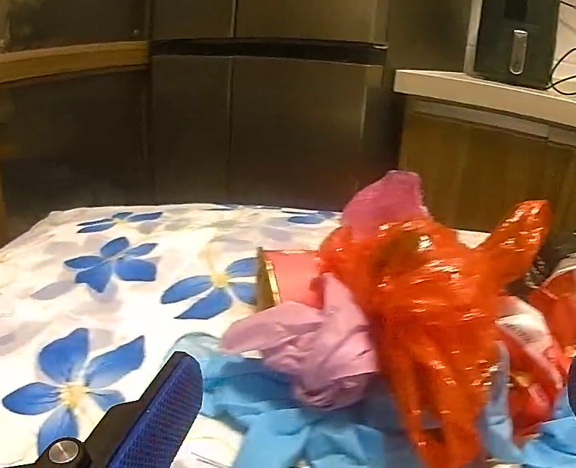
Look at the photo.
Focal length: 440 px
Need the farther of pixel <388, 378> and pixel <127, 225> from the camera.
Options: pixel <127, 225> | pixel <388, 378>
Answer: pixel <127, 225>
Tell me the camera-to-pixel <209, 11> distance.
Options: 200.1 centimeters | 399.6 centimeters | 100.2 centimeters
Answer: 100.2 centimeters
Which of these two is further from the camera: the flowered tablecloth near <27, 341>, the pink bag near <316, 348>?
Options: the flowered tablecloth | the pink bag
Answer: the flowered tablecloth
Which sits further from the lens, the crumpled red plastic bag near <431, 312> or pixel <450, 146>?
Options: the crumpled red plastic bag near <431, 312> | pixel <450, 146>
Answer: pixel <450, 146>
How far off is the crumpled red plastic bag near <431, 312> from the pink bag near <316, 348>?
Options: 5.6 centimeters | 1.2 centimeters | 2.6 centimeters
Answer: 5.6 centimeters
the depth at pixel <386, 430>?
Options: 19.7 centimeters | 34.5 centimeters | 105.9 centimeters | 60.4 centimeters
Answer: 19.7 centimeters
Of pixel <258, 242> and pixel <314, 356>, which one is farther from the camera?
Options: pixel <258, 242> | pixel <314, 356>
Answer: pixel <258, 242>
